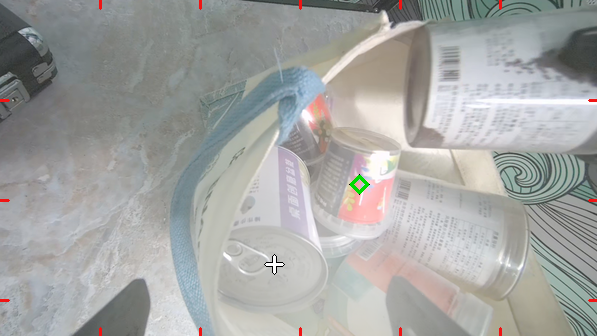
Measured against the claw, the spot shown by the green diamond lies right.
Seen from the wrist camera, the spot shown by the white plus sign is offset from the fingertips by 0.4 cm right.
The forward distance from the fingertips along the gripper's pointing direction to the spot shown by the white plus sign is 3.8 cm.
